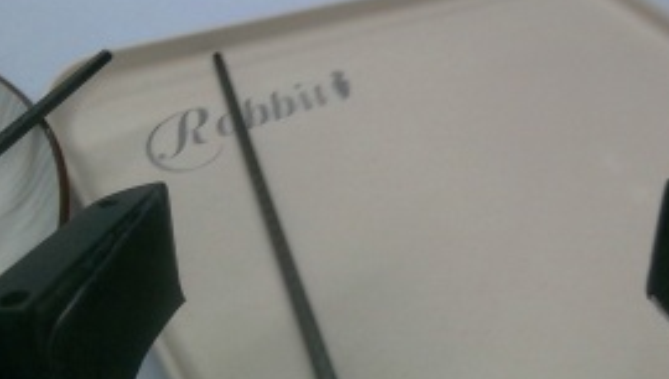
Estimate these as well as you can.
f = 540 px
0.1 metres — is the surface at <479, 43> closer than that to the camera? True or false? False.
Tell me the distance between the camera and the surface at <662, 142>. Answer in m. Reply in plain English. Around 0.272 metres.
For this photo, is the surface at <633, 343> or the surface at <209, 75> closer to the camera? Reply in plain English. It looks like the surface at <633, 343> is nearer.
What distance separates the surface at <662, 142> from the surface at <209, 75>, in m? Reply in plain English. It comes to 0.232 metres.
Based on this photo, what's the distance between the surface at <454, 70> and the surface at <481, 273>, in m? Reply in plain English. Just about 0.125 metres.
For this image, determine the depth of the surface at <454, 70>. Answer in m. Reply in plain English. It's roughly 0.280 metres from the lens.
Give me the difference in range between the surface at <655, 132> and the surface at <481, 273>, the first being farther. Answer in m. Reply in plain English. Approximately 0.078 metres.
